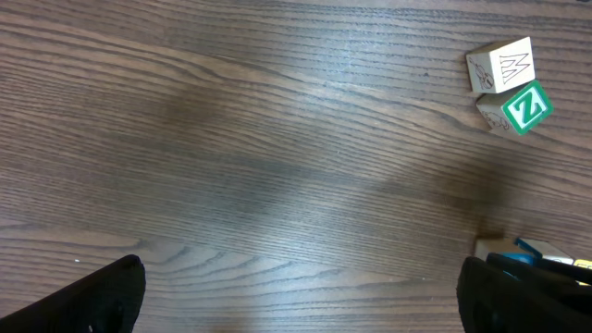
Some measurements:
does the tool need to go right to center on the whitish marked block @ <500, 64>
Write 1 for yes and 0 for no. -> 1
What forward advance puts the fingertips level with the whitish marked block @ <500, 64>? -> 0.147 metres.
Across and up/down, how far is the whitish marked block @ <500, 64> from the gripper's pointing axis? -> Right by 0.142 metres, then up by 0.045 metres.
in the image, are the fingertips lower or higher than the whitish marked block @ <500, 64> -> Lower.
